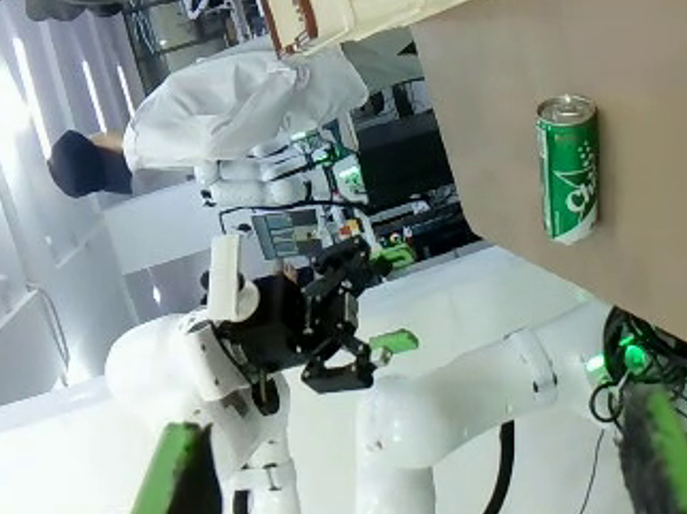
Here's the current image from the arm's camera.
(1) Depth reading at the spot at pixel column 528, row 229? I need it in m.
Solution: About 0.91 meters.
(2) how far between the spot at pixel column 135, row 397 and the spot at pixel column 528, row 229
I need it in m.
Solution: About 0.50 meters.
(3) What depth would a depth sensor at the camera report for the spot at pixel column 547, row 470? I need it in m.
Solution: About 1.30 meters.
